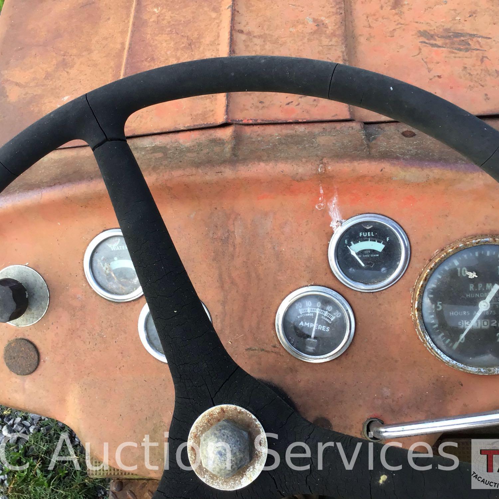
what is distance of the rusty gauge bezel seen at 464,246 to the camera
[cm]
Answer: 56.9
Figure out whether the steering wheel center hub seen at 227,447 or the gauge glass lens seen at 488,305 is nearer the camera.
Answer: steering wheel center hub
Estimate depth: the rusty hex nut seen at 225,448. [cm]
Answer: 47.4
